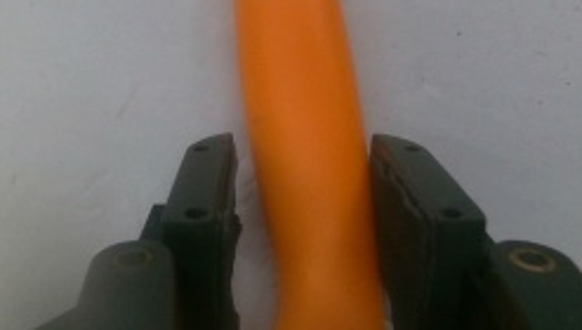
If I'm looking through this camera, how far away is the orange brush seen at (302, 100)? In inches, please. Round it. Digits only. 4
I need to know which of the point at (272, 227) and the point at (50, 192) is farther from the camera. point at (50, 192)
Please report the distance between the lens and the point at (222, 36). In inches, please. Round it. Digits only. 5
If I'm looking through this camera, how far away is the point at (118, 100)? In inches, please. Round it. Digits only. 5
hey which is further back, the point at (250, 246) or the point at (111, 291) point at (250, 246)
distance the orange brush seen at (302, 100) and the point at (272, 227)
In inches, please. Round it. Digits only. 1
